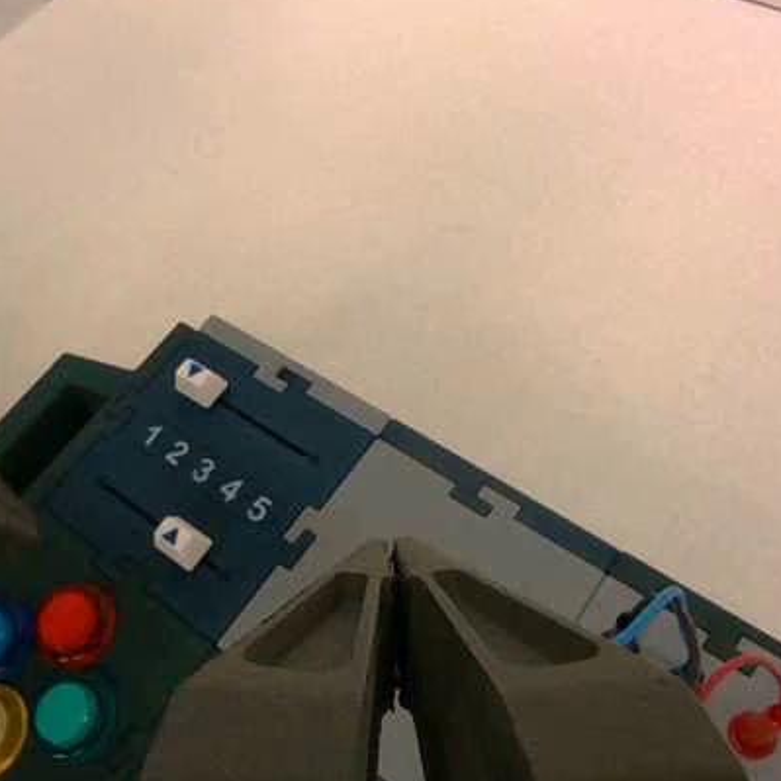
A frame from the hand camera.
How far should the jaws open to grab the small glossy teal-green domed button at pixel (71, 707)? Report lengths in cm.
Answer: 2.4 cm
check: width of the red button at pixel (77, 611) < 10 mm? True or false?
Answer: False
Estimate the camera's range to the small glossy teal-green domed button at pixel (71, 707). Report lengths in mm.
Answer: 288 mm
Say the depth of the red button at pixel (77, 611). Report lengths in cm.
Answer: 30.6 cm
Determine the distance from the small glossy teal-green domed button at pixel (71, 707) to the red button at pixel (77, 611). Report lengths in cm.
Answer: 3.5 cm
